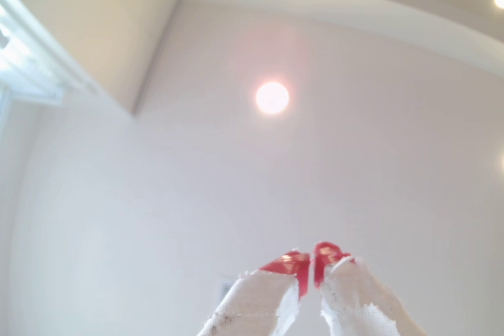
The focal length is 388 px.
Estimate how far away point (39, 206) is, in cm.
77.4
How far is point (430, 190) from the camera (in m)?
0.739
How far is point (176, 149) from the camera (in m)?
0.768
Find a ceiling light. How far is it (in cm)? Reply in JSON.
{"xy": [271, 98], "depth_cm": 77.2}
